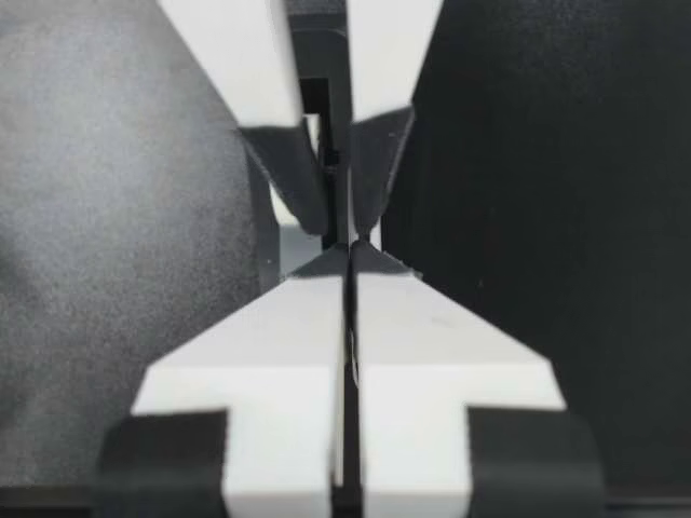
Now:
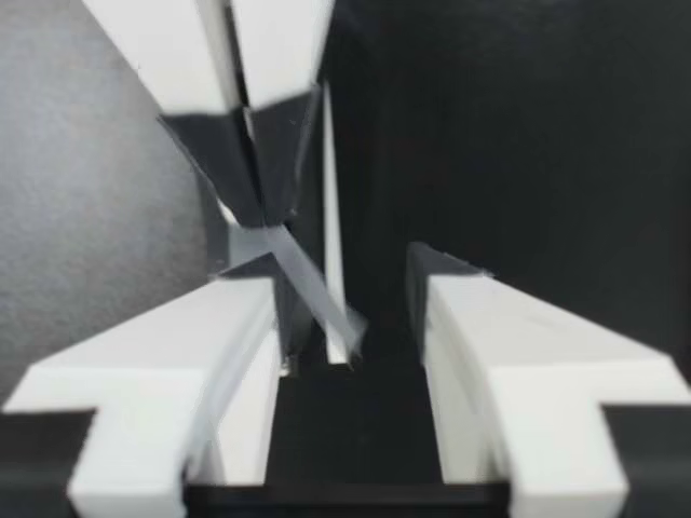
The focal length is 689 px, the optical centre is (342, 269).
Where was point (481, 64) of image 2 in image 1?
[525, 78]
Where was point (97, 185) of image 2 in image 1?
[149, 183]
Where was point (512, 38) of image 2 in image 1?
[556, 54]
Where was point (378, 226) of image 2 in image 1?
[418, 232]
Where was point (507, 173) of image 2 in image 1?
[547, 184]
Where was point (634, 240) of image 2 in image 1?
[668, 253]
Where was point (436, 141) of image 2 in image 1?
[479, 152]
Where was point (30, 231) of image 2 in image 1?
[83, 226]
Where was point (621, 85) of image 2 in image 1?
[662, 103]
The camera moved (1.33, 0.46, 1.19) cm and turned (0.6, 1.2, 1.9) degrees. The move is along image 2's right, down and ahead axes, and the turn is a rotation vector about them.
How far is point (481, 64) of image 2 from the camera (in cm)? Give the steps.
Match in image 1: (525, 78)
Lens distortion: small
With the camera's turn undone = (525, 78) rotated by (-0.6, -1.2, -1.9) degrees = (503, 81)
Shift in x = 503 - 481 = 22 px
Pixels from centre = 503 - 342 = 161 px
Depth = (focal length * move right - pixels from centre * move ahead) / shift = (689 * 1.33 - 161 * 1.19) / 22 = (916.37 - 191.59) / 22 = 724.78 / 22 = 32.9 cm
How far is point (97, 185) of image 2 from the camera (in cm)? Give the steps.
Match in image 1: (149, 183)
Lens distortion: small
With the camera's turn undone = (149, 183) rotated by (-0.6, -1.2, -1.9) degrees = (131, 197)
Shift in x = 131 - 97 = 34 px
Pixels from centre = 131 - 342 = -211 px
Depth = (focal length * move right - pixels from centre * move ahead) / shift = (689 * 1.33 - (-211) * 1.19) / 34 = (916.37 - (-251.09)) / 34 = 1167.46 / 34 = 34.3 cm
